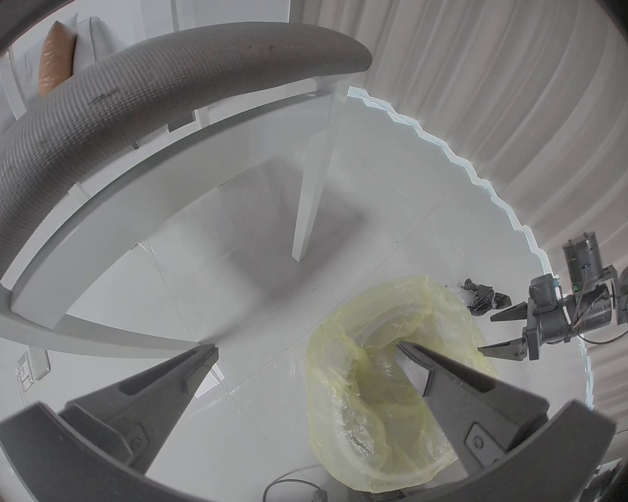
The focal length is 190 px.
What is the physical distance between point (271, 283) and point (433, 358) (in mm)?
425

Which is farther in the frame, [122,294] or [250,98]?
[250,98]

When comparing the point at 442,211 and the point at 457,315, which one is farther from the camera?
the point at 442,211

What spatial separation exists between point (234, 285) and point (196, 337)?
15.2 centimetres

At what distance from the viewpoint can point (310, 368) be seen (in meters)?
0.19

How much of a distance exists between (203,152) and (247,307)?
0.39 metres

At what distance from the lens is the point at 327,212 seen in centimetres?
59.1

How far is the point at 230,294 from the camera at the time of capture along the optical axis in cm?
43.0

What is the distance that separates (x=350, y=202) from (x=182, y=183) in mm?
573

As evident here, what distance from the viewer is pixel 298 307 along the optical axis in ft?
1.46

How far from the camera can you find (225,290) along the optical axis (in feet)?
1.42

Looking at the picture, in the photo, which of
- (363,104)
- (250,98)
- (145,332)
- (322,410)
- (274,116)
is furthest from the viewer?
(363,104)

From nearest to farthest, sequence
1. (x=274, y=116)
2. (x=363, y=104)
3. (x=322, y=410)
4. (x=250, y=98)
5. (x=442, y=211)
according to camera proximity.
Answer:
(x=274, y=116) < (x=322, y=410) < (x=442, y=211) < (x=250, y=98) < (x=363, y=104)

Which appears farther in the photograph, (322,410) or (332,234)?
(332,234)

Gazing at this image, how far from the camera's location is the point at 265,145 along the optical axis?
0.14 m

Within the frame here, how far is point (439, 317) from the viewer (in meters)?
0.24

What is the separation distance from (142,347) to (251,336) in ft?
0.84

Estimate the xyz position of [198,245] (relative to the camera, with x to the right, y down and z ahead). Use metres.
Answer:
(-0.310, -0.015, 0.469)

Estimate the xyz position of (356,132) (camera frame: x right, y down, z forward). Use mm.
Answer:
(217, -588, 869)

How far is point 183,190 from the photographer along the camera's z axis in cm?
10.8

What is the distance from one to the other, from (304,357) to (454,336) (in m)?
0.30

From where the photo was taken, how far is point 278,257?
1.620ft

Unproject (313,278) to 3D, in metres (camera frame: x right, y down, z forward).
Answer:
(-0.001, 0.070, 0.486)
